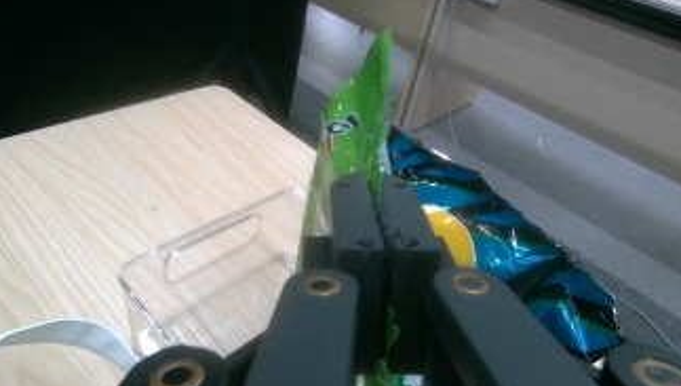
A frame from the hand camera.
[request] I'd like to know how much farther the spot at pixel 235,89 is than the green snack packet seen at 353,136 from where the camera is. I need it in centimetres.
[reply] 141.4
[request] How far off is the spot at pixel 47,20 from whoever took this picture? I need it in centimetres.
[reply] 103.2
[request] How far away from the viewer does the spot at pixel 563,131 sit? I need it in centimetres.
[reply] 211.0
[request] Distance from camera: which is greater, the spot at pixel 549,138 or the blue chips bag seen at 511,230?
[reply] spot at pixel 549,138
[request] What's the camera depth reading for the spot at pixel 150,169? I need it in centimetres.
[reply] 47.6
